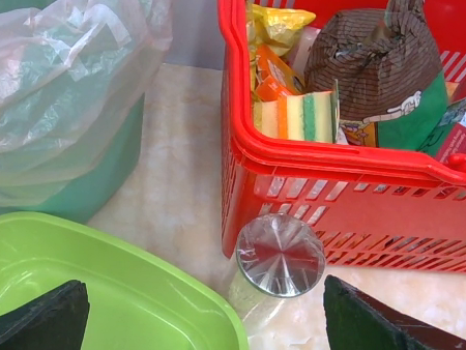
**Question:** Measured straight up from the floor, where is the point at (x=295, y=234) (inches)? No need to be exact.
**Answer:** 6 inches

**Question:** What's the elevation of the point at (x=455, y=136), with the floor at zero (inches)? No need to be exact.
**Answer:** 5 inches

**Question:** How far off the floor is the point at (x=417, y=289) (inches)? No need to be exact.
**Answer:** 0 inches

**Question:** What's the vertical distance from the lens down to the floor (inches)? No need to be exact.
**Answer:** 17 inches

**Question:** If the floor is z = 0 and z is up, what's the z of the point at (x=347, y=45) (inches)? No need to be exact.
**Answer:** 7 inches

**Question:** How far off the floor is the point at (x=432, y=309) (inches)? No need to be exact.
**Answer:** 0 inches

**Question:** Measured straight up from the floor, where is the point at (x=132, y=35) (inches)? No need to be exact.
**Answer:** 10 inches

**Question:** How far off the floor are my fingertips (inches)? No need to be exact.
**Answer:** 11 inches

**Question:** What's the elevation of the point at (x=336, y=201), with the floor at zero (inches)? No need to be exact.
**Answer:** 7 inches

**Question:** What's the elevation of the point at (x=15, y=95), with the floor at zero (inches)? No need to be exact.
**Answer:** 10 inches

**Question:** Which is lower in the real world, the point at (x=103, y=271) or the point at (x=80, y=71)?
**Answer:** the point at (x=103, y=271)

